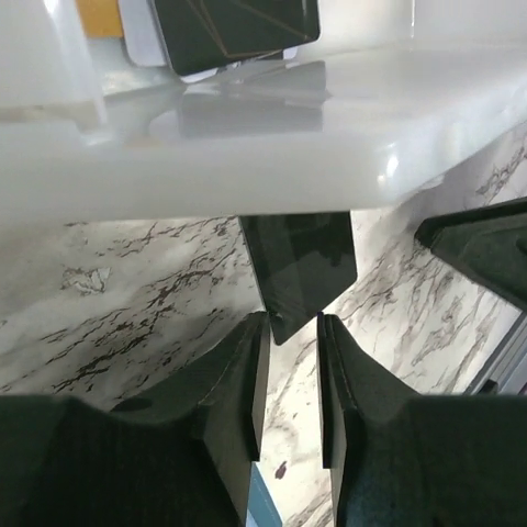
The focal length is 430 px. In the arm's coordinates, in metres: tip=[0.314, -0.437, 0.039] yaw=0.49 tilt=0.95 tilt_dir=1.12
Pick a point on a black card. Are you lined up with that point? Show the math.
Black card: at (206, 33)
Going straight down, the gripper lands at: (257, 307)
Offset right in the image ~ -0.020 m
Offset up in the image ~ 0.088 m
Image right, in the arm's axes = (cos(yaw), sin(yaw)) = (cos(0.49), sin(0.49)) = (0.882, 0.471)
Image up, in the arm's axes = (-sin(yaw), cos(yaw)) = (-0.471, 0.882)
Move = offset right * image right + offset up * image up = -0.020 * (0.882, 0.471) + 0.088 * (-0.471, 0.882) = (-0.059, 0.068) m
Target = tip + move = (0.314, -0.437) + (-0.059, 0.068) = (0.255, -0.369) m
Length of the move = sqrt((-0.059)**2 + 0.068**2) = 0.090 m
Lined up (within 0.02 m)? 0.090 >= 0.02, so no
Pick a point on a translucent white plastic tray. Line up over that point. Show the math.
Translucent white plastic tray: at (73, 134)
Going straight down, the gripper lands at: (257, 307)
Offset right in the image ~ -0.071 m
Offset up in the image ~ 0.069 m
Image right, in the arm's axes = (cos(yaw), sin(yaw)) = (cos(0.49), sin(0.49)) = (0.882, 0.471)
Image up, in the arm's axes = (-sin(yaw), cos(yaw)) = (-0.471, 0.882)
Move = offset right * image right + offset up * image up = -0.071 * (0.882, 0.471) + 0.069 * (-0.471, 0.882) = (-0.095, 0.027) m
Target = tip + move = (0.314, -0.437) + (-0.095, 0.027) = (0.219, -0.410) m
Length of the move = sqrt((-0.095)**2 + 0.027**2) = 0.099 m
Lined up already (within 0.02 m)? 0.099 >= 0.02, so no
